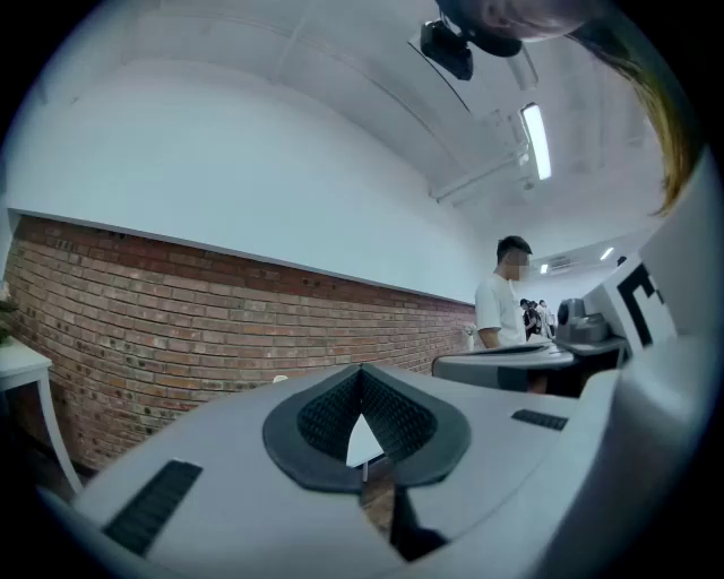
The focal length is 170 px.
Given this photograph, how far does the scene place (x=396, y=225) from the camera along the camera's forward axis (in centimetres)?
141.8

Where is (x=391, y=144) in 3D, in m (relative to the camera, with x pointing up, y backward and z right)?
(1.802, -1.776, 0.390)

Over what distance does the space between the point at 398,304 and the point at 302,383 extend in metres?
1.41

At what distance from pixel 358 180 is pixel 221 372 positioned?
5.040 feet

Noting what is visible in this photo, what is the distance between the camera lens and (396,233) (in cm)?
139.5

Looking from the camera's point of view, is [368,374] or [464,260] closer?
[368,374]

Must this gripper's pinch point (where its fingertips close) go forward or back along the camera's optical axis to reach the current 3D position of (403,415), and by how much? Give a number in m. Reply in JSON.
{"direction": "back", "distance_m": 0.041}

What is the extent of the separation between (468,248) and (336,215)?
2646 mm

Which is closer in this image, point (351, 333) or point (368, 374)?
point (368, 374)

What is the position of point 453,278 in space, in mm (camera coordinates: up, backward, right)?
(94, -1956, 1132)

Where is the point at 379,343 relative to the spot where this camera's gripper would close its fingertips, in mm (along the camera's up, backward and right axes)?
(-373, -1127, 130)

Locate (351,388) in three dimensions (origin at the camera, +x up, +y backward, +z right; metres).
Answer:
(-0.063, -0.095, -0.006)

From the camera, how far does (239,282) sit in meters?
0.76

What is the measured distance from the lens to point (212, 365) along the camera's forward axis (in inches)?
23.84

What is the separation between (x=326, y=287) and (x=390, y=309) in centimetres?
58.7

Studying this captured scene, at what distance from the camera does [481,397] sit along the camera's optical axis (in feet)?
0.20

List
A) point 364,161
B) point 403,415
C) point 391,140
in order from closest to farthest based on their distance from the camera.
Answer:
point 403,415
point 364,161
point 391,140

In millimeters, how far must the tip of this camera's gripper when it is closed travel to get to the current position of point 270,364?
889

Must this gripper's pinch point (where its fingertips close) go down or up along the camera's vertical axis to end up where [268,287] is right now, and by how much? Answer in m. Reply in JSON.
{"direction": "up", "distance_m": 0.045}

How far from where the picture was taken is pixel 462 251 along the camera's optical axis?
2.39 meters

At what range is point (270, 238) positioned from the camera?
764 mm

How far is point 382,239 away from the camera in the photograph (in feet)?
4.16

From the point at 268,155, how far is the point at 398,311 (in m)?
1.47

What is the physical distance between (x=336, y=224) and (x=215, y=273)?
729 millimetres

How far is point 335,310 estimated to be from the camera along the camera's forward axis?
107.0cm

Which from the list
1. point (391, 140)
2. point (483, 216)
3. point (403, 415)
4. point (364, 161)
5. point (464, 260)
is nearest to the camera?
point (403, 415)

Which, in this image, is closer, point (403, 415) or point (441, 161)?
point (403, 415)
